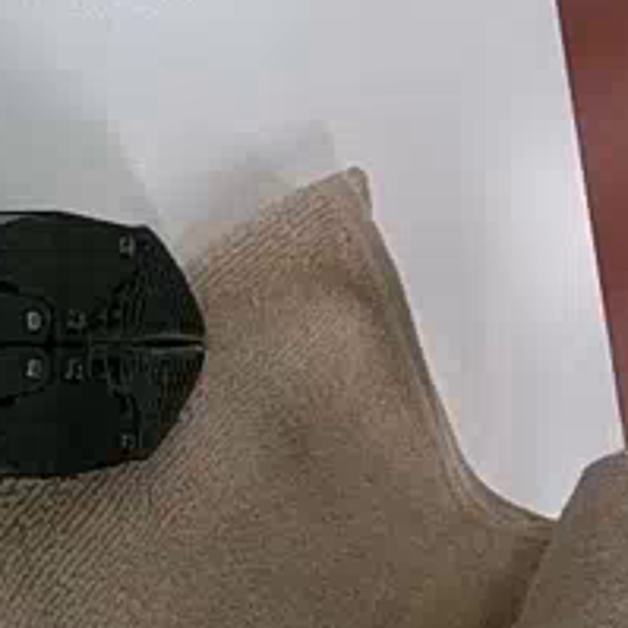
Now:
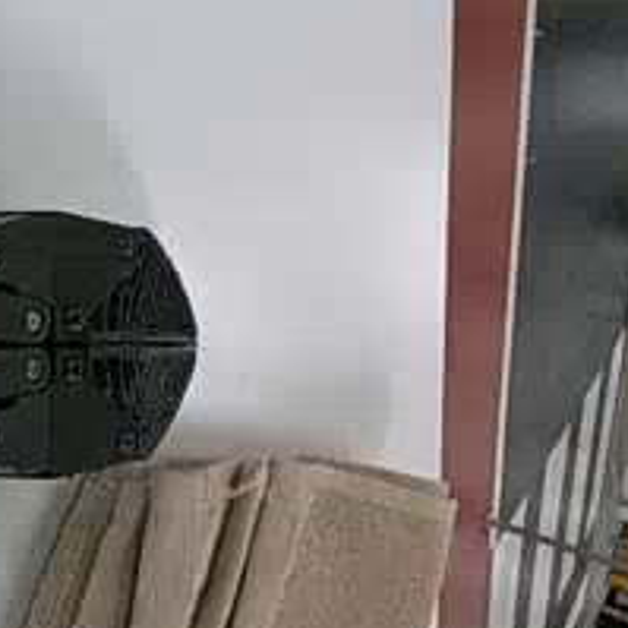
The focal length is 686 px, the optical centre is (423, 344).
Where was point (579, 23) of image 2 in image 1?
out of view
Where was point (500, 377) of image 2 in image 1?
out of view
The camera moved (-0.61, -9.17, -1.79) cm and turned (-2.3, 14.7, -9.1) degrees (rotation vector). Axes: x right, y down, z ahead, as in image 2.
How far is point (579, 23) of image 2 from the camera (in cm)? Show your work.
Same point in image 1: out of view, so can't triangulate
Depth ≈ 340.5 cm
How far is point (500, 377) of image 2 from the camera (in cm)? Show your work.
Same point in image 1: out of view, so can't triangulate
Depth ≈ 339.9 cm
